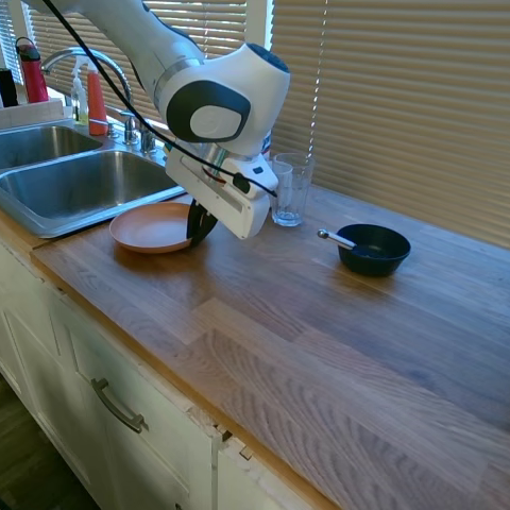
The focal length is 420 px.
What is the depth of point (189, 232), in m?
0.74
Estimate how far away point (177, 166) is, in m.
0.69
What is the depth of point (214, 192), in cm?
65.9
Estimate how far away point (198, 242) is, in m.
0.74
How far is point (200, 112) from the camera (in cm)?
49.9
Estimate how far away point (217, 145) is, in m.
0.59
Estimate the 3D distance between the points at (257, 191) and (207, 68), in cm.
17.6
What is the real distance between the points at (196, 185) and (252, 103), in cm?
18.3
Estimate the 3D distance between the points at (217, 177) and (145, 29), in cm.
21.9
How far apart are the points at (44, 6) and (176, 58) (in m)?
0.18
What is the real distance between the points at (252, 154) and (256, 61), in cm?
12.7
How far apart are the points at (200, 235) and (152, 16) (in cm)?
33.5
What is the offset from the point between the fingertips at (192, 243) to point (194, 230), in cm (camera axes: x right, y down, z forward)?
0.5, -2.3, -2.9
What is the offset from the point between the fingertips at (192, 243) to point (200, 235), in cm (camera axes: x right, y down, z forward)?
1.5, -1.4, -3.6
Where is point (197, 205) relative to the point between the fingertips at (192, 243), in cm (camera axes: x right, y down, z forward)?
1.0, -6.3, -5.4
